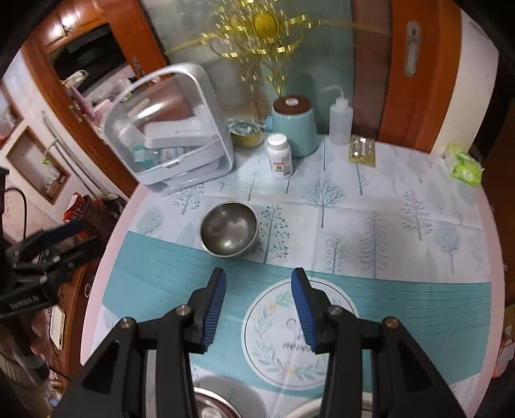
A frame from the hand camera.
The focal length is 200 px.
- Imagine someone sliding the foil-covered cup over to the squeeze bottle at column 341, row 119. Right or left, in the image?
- right
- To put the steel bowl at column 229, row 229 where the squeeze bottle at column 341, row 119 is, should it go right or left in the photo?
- right
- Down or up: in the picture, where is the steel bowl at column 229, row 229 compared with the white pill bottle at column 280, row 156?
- down
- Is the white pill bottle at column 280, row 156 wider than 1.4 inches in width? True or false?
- true
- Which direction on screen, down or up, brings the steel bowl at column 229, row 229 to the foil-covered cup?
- up
